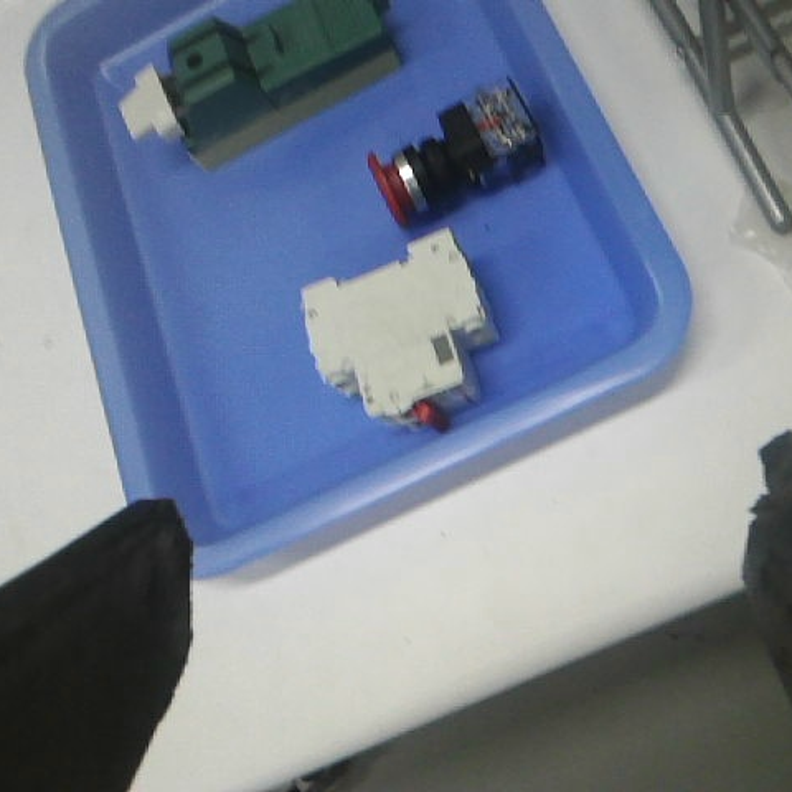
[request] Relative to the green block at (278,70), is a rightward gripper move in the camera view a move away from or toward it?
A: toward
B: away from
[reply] B
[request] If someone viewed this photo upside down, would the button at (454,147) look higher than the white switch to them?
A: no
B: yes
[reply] A
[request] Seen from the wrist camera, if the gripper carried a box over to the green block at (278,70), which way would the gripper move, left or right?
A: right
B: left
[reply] B
